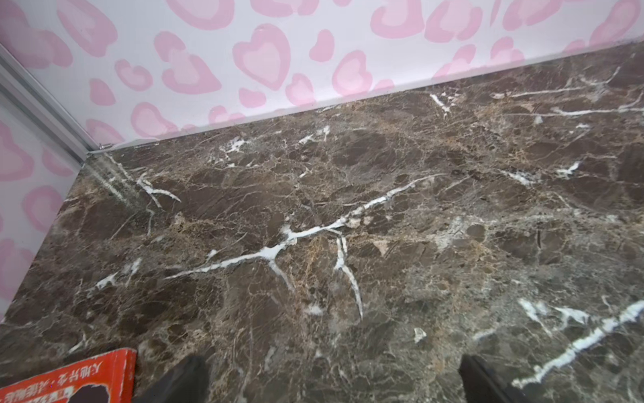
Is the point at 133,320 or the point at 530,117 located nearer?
the point at 133,320

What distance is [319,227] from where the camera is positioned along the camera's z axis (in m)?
0.263

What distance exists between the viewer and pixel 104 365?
20.0 cm

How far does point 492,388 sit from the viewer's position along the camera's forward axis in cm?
7.2

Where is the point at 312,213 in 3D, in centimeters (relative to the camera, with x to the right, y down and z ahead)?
(-0.9, 1.3, 27.4)

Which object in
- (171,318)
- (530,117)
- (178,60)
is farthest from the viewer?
(178,60)

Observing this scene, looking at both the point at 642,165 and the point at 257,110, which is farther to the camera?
the point at 257,110

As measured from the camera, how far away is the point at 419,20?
0.352 m

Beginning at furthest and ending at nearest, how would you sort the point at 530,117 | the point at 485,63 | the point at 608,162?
the point at 485,63
the point at 530,117
the point at 608,162

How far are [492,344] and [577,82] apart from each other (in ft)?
1.101

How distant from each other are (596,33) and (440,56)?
22.4 cm

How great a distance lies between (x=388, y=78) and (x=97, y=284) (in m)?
0.417

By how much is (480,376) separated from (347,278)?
0.152 meters

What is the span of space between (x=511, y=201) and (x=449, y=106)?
0.146 meters

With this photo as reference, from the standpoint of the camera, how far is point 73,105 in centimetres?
38.0

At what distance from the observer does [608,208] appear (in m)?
0.230

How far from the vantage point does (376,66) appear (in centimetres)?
38.7

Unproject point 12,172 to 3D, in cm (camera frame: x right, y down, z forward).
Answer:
(-36.8, -3.1, 33.6)

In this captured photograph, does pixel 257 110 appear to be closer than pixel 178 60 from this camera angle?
No

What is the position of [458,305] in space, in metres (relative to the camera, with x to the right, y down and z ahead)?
(0.105, 0.075, 0.202)

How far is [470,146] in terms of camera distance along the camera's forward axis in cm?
29.7

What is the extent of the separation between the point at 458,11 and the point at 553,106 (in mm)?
160

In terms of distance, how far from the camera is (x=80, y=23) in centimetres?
32.1
